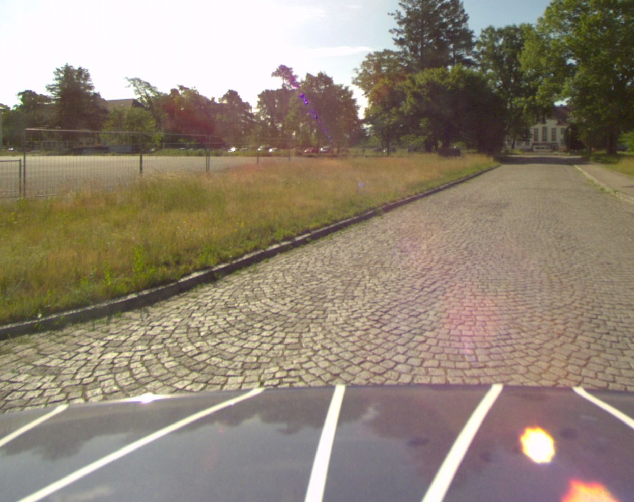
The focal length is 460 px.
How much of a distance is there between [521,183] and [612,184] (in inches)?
157

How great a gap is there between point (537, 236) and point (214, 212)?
657 centimetres

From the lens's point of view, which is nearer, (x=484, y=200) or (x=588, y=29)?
(x=484, y=200)

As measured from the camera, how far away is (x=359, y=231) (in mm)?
10035

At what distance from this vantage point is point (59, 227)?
28.7 ft

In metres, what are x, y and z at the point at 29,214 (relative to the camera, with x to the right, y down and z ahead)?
(-5.95, -0.82, 10.08)

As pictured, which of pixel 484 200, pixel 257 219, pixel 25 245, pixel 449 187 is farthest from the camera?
pixel 449 187

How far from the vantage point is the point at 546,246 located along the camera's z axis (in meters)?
7.89

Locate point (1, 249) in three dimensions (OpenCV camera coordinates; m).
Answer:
(-4.49, -0.08, 7.05)

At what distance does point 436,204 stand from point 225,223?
7.69 m

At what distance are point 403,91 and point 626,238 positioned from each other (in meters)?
50.1

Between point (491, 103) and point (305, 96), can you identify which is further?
point (305, 96)

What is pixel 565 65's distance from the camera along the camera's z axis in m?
43.6

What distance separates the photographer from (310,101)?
200 feet

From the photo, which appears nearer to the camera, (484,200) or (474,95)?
(484,200)

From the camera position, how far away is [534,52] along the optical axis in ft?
142

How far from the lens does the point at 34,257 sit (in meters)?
6.58

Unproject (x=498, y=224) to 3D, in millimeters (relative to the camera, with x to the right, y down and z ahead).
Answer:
(4010, -592, 10001)

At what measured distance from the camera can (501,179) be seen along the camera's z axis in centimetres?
2455

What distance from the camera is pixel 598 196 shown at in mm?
15839

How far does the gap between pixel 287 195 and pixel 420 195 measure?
6.05m

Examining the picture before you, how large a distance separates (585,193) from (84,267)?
17.2 m

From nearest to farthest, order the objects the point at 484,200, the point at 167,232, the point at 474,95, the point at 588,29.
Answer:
1. the point at 167,232
2. the point at 484,200
3. the point at 588,29
4. the point at 474,95
